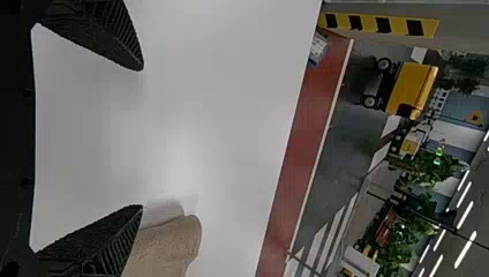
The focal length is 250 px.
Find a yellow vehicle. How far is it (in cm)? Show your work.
Location: (398, 90)
Endpoints: (392, 113), (406, 63)
Size in the image = √((406 − 392)² + (113 − 63)²) = 52 px
True size ≈ 68.7 cm
Depth = focal length × true size ÷ size in the image = 250 × 68.7 ÷ 52 = 330.3 cm
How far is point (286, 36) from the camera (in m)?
0.39
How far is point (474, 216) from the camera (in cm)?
737.4
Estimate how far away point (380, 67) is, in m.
3.56
